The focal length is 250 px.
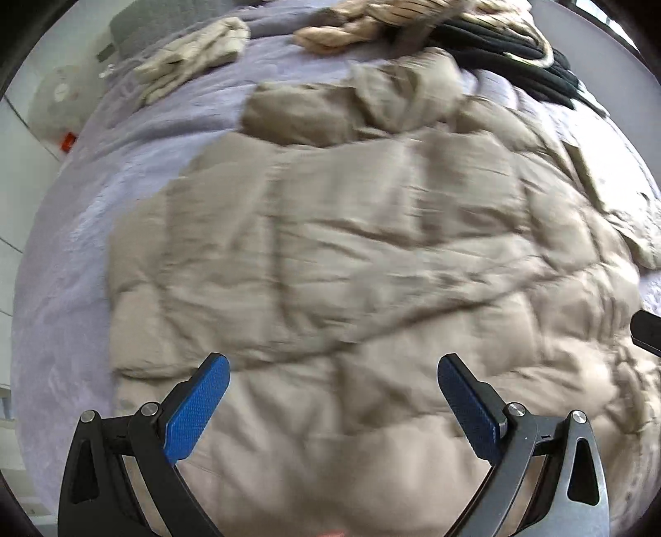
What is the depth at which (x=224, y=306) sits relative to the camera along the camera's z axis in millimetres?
149

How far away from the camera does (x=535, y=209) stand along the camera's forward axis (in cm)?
13.0

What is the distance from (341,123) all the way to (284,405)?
0.21m

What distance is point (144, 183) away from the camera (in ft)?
0.85

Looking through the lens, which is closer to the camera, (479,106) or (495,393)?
(495,393)

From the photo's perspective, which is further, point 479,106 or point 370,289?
point 479,106

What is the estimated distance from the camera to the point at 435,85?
170 millimetres

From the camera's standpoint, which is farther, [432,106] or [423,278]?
[432,106]

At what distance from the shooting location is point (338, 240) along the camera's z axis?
0.14 metres

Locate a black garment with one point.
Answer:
(516, 45)

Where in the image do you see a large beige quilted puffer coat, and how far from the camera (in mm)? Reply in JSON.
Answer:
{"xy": [351, 247], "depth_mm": 141}

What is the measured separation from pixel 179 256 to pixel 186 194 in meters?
0.05

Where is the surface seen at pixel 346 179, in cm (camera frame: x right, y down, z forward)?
(1.0, -6.7, 15.4)

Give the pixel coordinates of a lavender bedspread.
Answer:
[62, 289]

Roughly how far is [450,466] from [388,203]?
16.3 centimetres

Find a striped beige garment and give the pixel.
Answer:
(372, 20)

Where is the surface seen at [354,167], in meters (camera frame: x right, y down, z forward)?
(0.016, -0.078, 0.159)

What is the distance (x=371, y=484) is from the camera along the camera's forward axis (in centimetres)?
10.7

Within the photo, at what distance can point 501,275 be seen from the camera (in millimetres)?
120

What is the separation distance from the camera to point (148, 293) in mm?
157

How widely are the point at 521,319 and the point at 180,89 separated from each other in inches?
28.07
